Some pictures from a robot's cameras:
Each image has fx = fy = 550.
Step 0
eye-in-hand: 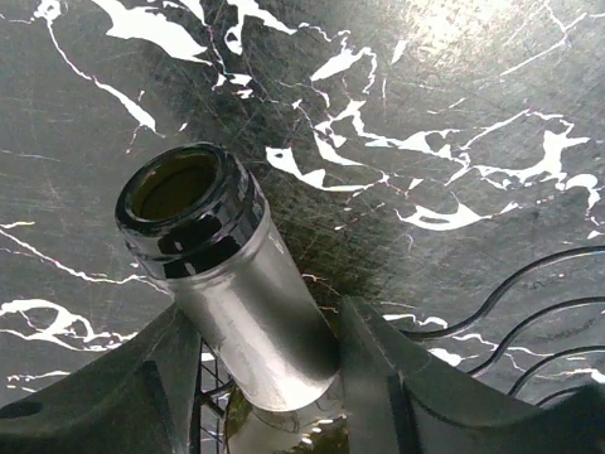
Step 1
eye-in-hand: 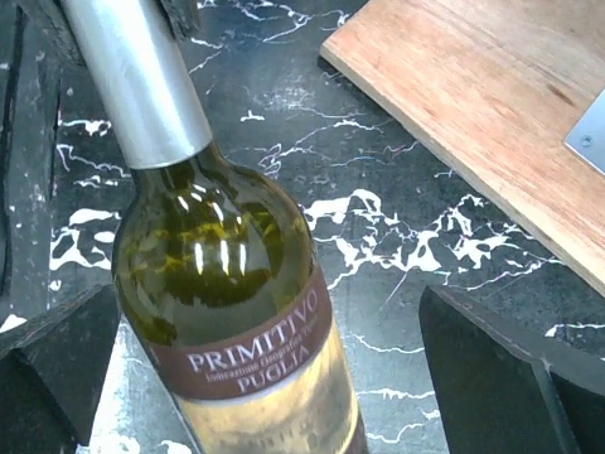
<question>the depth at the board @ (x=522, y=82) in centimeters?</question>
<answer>40.0</answer>
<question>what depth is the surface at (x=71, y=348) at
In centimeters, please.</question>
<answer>11.3</answer>
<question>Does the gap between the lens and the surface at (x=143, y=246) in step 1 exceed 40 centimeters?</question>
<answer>No.</answer>
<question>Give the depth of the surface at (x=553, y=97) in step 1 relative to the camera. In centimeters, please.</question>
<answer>39.9</answer>
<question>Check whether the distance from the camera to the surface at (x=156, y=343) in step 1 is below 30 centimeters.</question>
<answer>Yes.</answer>
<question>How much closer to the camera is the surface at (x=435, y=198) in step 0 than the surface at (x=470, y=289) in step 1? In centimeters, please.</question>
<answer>18.4</answer>
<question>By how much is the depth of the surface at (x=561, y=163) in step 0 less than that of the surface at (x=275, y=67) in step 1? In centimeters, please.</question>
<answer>21.8</answer>
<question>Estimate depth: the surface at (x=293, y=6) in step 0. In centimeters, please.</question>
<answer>13.1</answer>
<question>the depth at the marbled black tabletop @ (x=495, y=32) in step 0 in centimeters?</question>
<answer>14.2</answer>
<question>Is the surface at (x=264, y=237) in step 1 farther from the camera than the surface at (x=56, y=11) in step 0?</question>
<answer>Yes.</answer>
